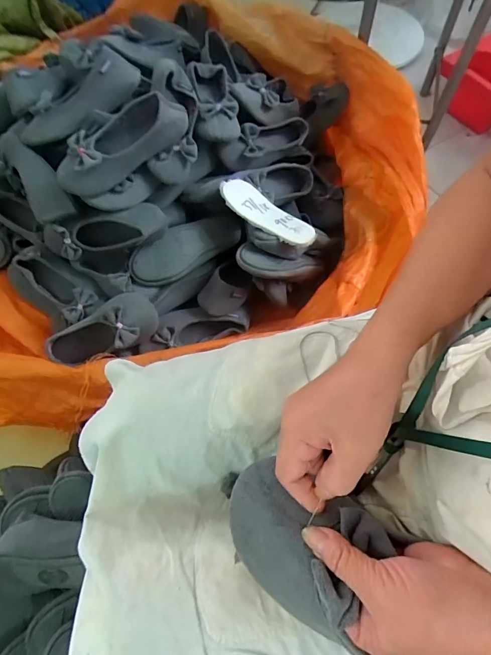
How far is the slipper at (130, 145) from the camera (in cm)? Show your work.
Edges: (60, 185), (182, 106)
Physical span across the view ≈ 25.0 cm
Span in pixels = sqrt((182 - 60)^2 + (185 - 106)^2) = 145 px
Focal length ≈ 390 px
Distance from the camera = focal length * physical span / span in pixels = 390 * 25.0 / 145 = 67.2 cm
